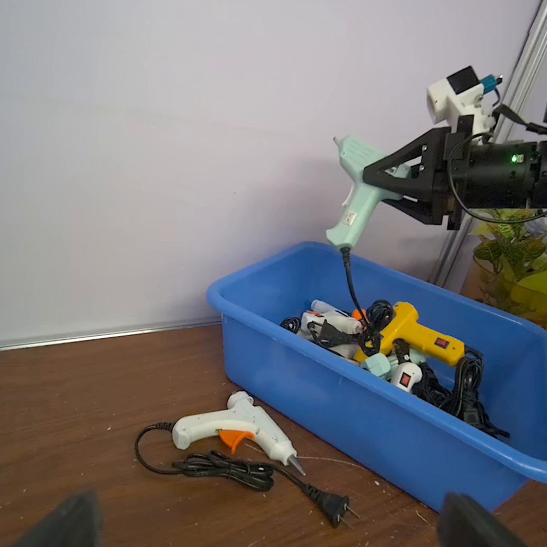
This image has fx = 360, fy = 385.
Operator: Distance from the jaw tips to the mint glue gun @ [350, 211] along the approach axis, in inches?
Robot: 13.3 inches.
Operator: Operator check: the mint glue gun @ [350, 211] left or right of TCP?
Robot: Right.
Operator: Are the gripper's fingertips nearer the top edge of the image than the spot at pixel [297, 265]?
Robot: No.
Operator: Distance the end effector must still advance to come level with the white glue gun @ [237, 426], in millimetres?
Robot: 236 millimetres.
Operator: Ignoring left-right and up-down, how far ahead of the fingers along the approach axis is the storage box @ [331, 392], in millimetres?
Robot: 237 millimetres.
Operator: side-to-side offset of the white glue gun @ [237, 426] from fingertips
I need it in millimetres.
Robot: Left by 27 millimetres.
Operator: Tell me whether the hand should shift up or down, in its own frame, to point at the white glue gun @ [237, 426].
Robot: Down.
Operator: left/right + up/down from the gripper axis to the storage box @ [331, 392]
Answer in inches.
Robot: Right by 2.9 inches, down by 6.8 inches.
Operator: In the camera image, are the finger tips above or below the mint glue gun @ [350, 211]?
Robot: Below.
